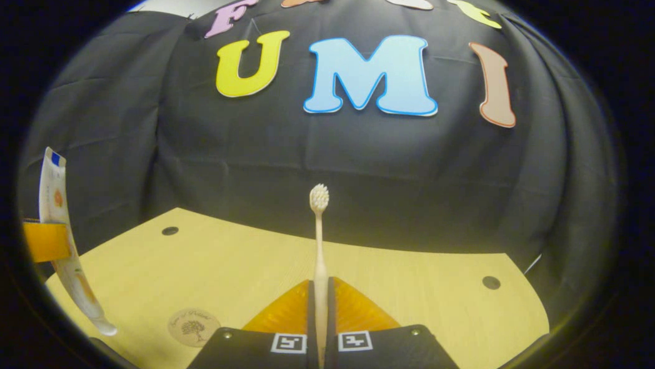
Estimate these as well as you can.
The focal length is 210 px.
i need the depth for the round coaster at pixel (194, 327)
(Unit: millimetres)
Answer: 161 mm
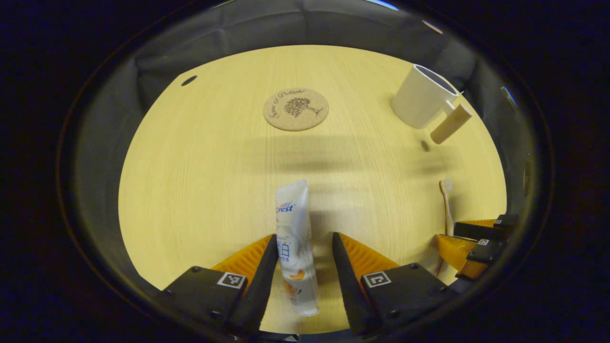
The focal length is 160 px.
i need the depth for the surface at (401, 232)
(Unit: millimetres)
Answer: 142 mm
